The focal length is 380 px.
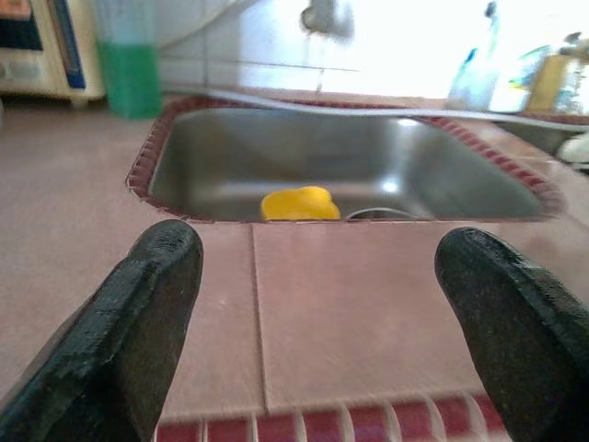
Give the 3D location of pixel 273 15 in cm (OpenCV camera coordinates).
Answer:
(-3.8, -31.2, 54.9)

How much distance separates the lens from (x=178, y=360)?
84 millimetres

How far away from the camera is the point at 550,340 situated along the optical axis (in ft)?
0.20

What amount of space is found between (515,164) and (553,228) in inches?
6.24

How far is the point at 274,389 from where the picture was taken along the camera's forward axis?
160 millimetres

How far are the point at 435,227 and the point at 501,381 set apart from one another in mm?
217

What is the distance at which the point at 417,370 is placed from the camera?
0.572ft

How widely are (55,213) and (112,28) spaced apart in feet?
0.75

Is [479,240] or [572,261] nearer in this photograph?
[479,240]

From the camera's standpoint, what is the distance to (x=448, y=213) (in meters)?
0.53

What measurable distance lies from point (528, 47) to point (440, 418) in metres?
0.62

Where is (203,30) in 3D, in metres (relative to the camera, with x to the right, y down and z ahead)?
(-0.140, -0.284, 0.541)

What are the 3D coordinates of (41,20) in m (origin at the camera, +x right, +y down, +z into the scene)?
(-0.255, -0.202, 0.364)

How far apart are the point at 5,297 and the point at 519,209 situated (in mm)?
451

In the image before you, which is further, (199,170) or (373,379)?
(199,170)

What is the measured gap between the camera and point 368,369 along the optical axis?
0.566 feet

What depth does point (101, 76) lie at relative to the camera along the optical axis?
401 mm

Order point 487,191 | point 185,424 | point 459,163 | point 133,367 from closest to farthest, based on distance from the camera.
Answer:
1. point 133,367
2. point 185,424
3. point 487,191
4. point 459,163

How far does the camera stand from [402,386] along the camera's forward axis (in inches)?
6.57

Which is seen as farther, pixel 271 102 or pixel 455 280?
pixel 271 102

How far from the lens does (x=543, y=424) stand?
65 millimetres

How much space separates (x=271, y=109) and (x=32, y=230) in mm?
373

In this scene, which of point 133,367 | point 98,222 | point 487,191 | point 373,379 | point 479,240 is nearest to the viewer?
point 133,367
